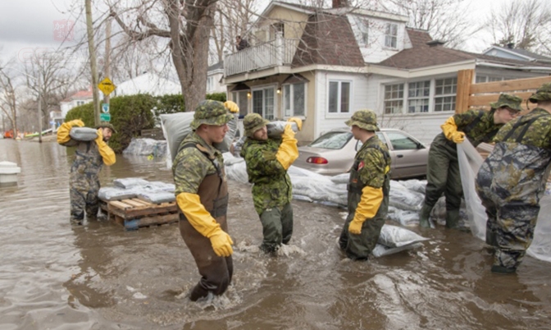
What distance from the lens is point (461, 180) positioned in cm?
516

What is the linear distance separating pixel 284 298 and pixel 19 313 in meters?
2.23

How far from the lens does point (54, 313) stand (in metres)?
3.09

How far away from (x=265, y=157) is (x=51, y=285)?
2455 millimetres

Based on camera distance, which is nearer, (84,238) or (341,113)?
(84,238)

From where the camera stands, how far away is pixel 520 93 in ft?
17.5

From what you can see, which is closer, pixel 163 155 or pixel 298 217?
pixel 298 217

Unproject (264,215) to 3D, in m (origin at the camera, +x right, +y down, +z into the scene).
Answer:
(-0.12, 0.56, 4.11)

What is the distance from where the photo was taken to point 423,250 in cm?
463

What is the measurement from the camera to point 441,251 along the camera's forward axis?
15.1 feet

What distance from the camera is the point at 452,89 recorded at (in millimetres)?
13633

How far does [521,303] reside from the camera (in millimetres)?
3264

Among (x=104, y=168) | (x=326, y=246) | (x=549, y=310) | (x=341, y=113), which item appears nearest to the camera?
(x=549, y=310)

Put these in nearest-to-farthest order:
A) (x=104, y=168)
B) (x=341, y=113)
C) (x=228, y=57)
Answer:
(x=104, y=168)
(x=341, y=113)
(x=228, y=57)

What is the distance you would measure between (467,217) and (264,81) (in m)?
14.0

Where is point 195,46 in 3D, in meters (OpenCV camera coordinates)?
(-2.07, -3.07, 9.61)

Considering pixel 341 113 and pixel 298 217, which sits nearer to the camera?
pixel 298 217

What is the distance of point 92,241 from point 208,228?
3155 mm

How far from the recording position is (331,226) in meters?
5.65

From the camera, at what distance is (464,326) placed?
2.89 metres

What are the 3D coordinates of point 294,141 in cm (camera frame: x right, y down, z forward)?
(21, -25, 395)

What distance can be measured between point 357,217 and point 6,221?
18.6ft

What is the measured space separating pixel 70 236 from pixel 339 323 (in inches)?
160
